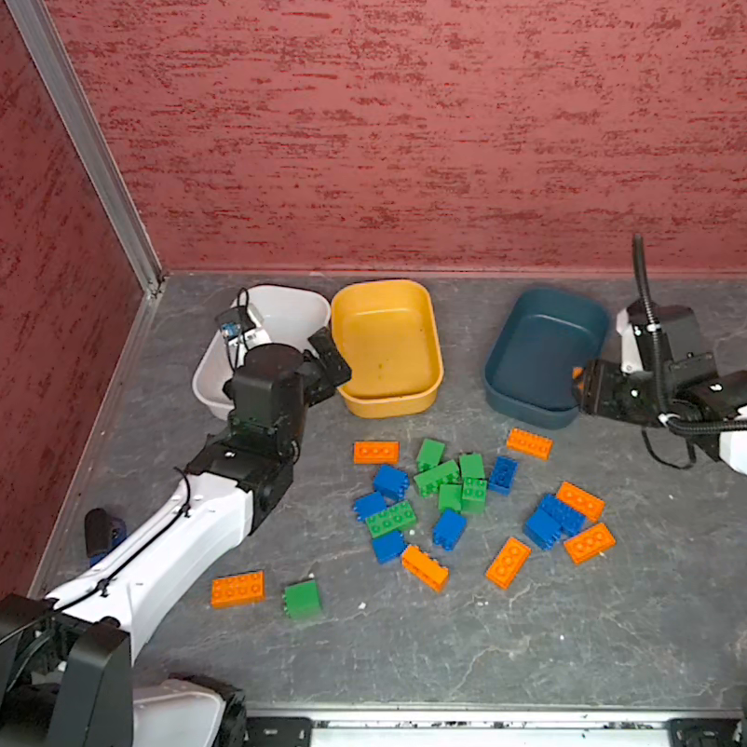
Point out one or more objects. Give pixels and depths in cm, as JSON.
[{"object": "blue lego", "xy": [389, 481], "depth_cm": 95.9}, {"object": "blue lego pair", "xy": [551, 521], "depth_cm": 91.3}, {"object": "blue lego", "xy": [448, 528], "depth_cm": 93.1}, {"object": "blue lego", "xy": [369, 505], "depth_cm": 94.0}, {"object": "blue lego", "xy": [506, 469], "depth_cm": 97.6}, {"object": "blue lego", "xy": [386, 550], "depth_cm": 90.9}]
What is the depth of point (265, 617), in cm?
85.6
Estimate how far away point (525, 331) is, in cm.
115.3
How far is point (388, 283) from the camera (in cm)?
113.5
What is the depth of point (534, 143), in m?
1.05
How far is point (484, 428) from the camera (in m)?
1.04
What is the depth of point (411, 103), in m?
1.00
